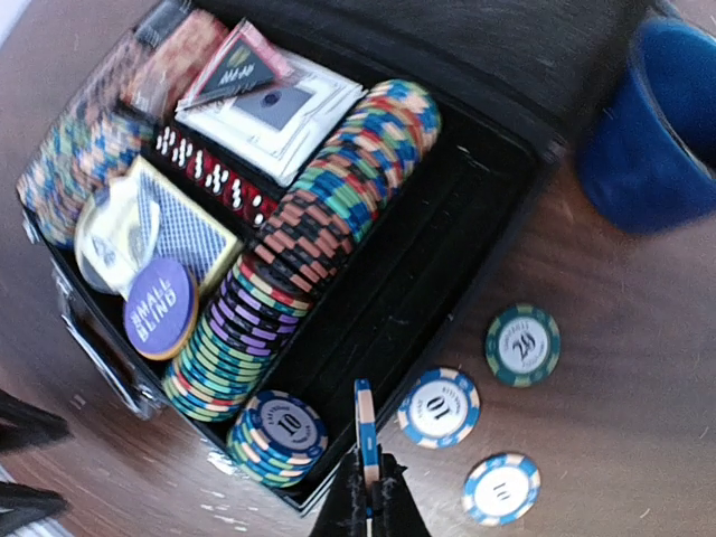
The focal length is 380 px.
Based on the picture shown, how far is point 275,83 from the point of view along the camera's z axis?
184mm

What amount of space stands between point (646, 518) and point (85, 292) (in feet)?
1.134

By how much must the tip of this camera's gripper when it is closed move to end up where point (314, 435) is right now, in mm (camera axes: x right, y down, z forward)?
(-24, 22, 66)

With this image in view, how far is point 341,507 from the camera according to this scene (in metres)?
0.065

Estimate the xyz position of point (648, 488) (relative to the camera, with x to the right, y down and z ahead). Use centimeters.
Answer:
(16.4, 12.8, 15.0)

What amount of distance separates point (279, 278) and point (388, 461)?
3.51 inches

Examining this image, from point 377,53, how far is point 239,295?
5.25 inches

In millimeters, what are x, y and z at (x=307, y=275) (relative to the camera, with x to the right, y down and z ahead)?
(-23, 4, 155)

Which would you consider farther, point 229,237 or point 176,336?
point 229,237

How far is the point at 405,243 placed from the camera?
18.4 centimetres

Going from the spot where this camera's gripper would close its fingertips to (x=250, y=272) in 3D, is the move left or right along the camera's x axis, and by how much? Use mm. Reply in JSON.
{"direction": "left", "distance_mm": 48}

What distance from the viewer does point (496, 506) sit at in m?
0.160

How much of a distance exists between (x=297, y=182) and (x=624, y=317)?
18.2 centimetres

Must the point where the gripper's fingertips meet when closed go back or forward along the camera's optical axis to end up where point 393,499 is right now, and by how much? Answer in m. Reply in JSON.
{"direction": "back", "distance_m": 0.025}

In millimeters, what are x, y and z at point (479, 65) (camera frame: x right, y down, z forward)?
(56, -97, 161)

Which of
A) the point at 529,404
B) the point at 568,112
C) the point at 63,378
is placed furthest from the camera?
the point at 63,378

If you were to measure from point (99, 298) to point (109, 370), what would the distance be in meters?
0.052

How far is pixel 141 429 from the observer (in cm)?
19.1

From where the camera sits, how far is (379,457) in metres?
0.086

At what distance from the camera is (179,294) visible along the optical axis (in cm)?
15.5

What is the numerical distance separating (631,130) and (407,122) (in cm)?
9.7

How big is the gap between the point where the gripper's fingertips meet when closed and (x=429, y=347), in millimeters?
67

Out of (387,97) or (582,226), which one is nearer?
(387,97)

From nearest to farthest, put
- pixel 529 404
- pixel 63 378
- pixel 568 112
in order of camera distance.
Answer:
pixel 568 112 < pixel 529 404 < pixel 63 378

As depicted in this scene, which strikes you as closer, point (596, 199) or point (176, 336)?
point (176, 336)

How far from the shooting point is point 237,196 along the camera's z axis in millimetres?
185

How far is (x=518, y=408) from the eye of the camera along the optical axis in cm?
17.0
